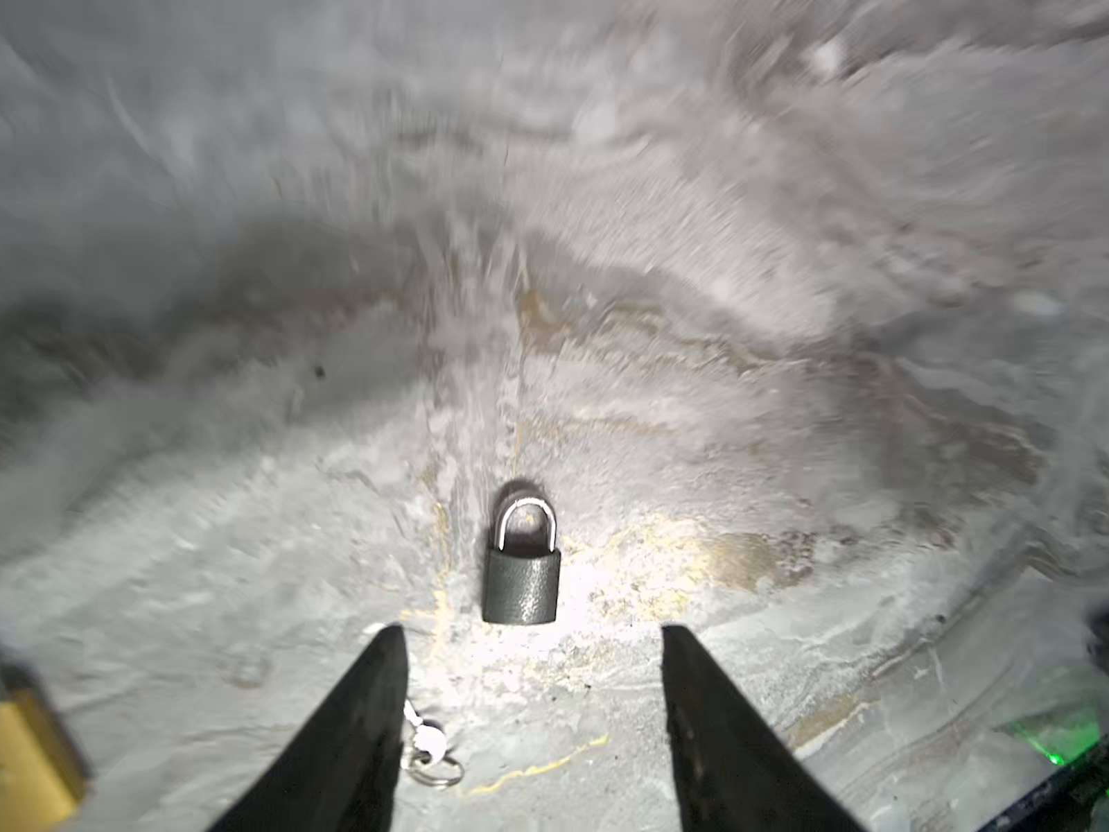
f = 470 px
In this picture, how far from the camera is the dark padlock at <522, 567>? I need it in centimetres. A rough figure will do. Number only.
19
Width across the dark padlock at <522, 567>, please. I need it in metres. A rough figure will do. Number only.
0.03
